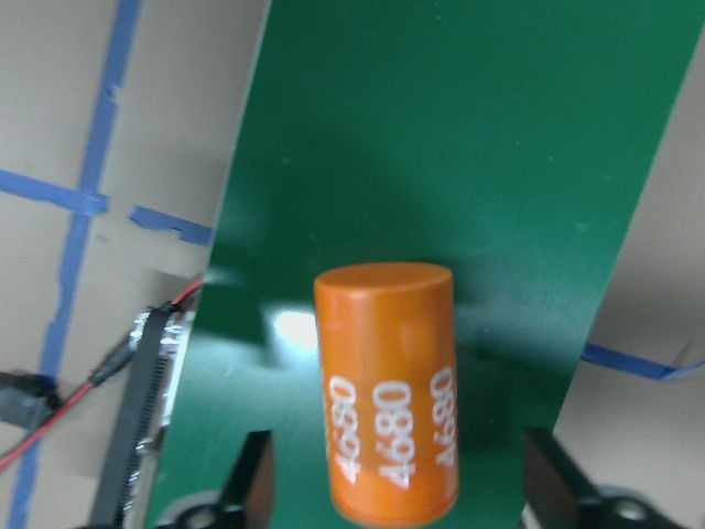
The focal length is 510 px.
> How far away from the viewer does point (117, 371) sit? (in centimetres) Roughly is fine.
27 centimetres
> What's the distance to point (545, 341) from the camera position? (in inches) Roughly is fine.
8 inches
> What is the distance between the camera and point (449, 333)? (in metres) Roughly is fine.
0.17 metres
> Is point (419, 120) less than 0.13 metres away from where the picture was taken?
No
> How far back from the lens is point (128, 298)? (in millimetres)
271 millimetres
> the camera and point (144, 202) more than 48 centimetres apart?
No
